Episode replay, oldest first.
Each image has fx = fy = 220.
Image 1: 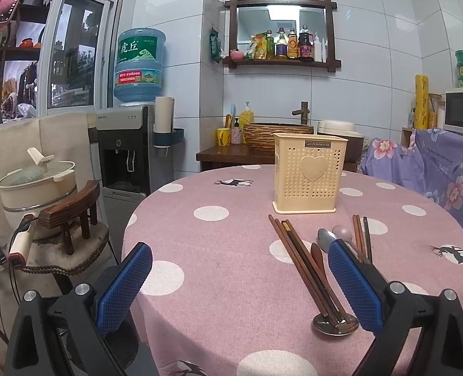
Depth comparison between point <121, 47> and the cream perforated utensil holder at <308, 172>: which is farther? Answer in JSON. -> {"answer": "point <121, 47>"}
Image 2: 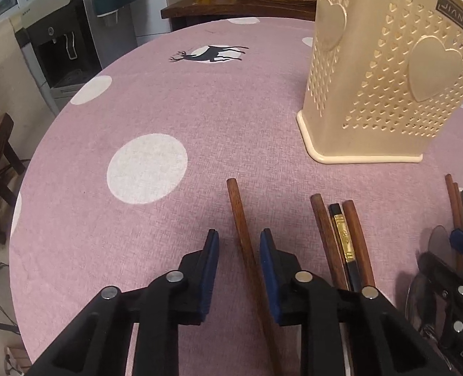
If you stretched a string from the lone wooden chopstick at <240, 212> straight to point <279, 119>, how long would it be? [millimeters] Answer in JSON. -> {"answer_mm": 98}
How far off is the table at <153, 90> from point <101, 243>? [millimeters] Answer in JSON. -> {"answer_mm": 174}
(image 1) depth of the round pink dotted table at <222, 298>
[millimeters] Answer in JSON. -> {"answer_mm": 225}
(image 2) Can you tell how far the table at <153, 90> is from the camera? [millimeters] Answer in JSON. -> {"answer_mm": 221}
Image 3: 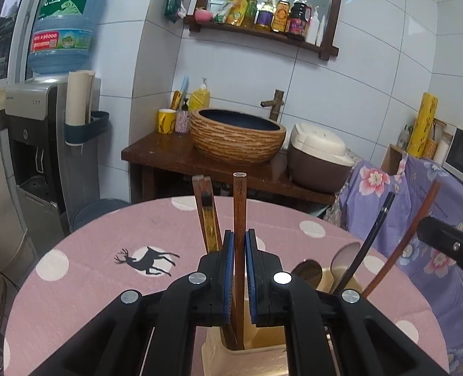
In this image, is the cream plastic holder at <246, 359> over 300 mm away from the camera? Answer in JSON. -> {"answer": false}
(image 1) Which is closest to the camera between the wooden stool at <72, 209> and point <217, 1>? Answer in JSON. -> {"answer": "wooden stool at <72, 209>"}
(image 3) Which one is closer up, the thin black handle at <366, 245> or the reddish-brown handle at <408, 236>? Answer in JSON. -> {"answer": "reddish-brown handle"}
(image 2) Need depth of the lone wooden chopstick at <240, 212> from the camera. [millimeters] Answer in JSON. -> {"answer_mm": 138}
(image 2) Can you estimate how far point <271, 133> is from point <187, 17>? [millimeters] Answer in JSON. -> {"answer_mm": 677}
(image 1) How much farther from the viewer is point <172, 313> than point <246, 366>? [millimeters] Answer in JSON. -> {"answer_mm": 57}
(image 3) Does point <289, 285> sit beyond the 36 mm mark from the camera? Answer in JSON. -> {"answer": true}
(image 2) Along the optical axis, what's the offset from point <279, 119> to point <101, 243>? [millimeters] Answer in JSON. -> {"answer_mm": -57}
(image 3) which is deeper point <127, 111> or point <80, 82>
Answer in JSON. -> {"answer": "point <127, 111>"}
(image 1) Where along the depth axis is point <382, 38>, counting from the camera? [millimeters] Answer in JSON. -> {"answer_mm": 971}
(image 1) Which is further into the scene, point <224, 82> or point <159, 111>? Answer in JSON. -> {"answer": "point <224, 82>"}
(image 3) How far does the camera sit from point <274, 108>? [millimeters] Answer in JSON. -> {"answer_mm": 965}
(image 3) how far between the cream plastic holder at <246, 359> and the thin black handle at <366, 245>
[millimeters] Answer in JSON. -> {"answer_mm": 151}
